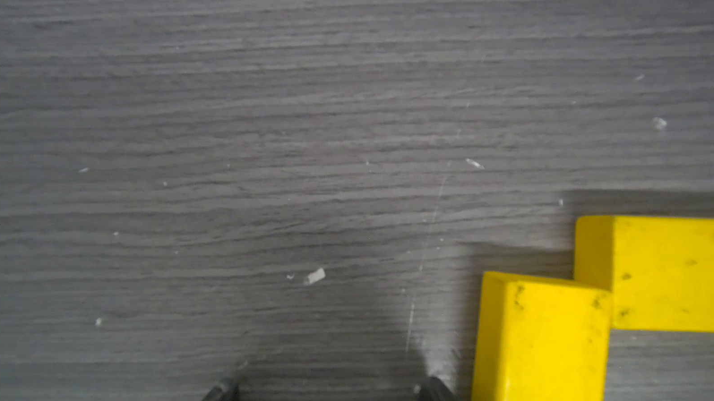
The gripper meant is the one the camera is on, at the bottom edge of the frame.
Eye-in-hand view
the block at pixel <541, 352> less than 0.1 m from the end effector fingertips
A. No
B. Yes
B
